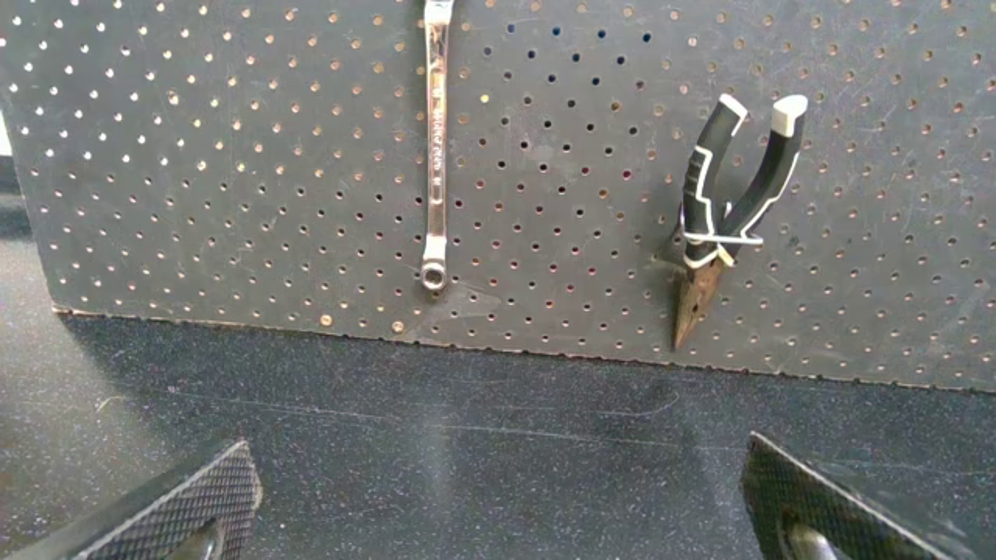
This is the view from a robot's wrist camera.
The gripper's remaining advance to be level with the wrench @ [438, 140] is 231 mm.
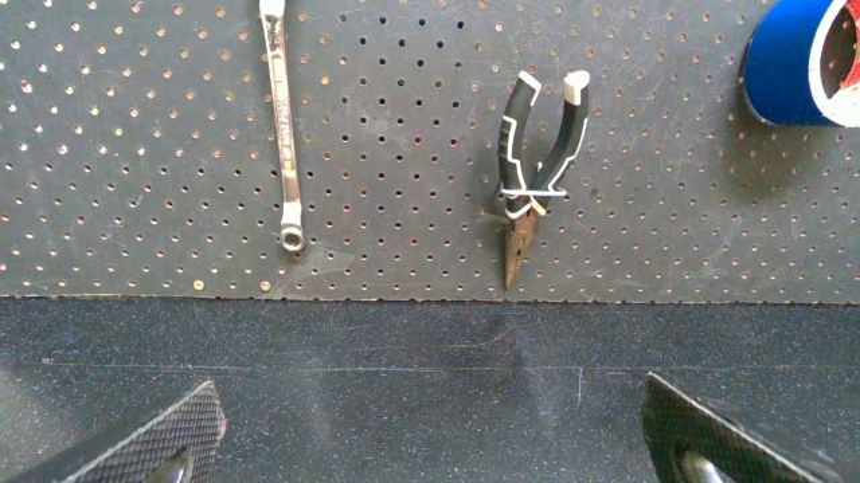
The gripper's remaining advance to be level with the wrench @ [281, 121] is 224 mm.
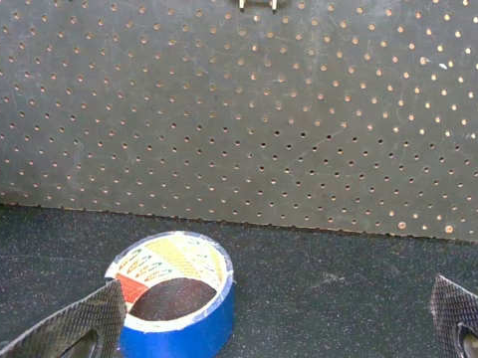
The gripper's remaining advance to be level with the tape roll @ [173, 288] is 127 mm.
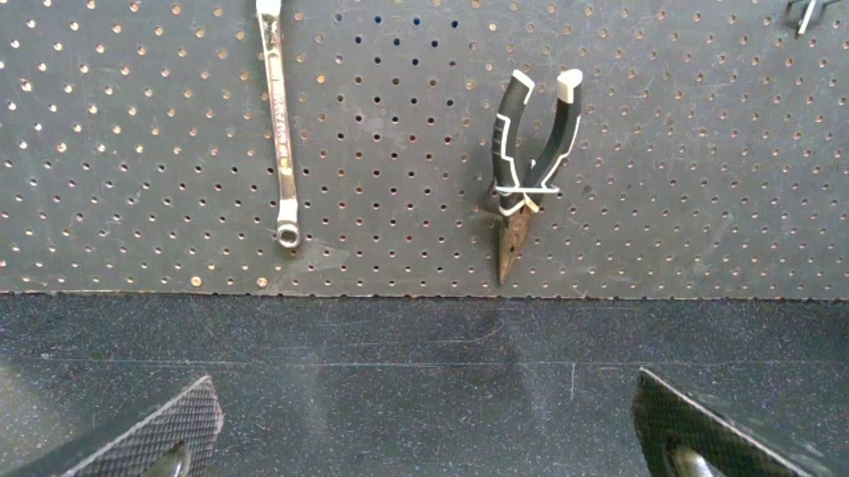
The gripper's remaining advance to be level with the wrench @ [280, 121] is 224 mm.
